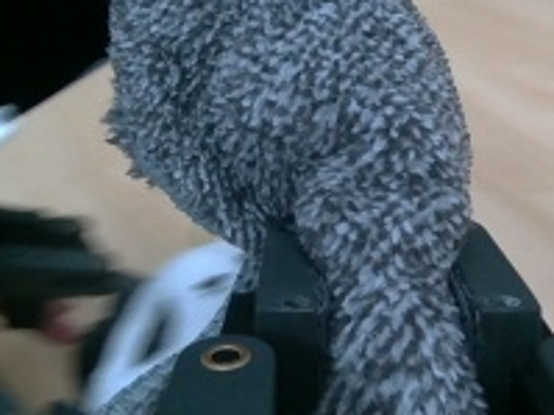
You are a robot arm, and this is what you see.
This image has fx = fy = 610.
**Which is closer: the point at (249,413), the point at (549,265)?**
The closer one is the point at (249,413).

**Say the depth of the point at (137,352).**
Looks like 21.5 cm.

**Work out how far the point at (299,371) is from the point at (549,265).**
They're about 24.1 cm apart.

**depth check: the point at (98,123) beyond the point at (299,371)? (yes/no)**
Yes.

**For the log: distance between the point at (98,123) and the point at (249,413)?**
My estimate is 39.2 cm.

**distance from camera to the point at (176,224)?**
Approximately 35.6 cm.

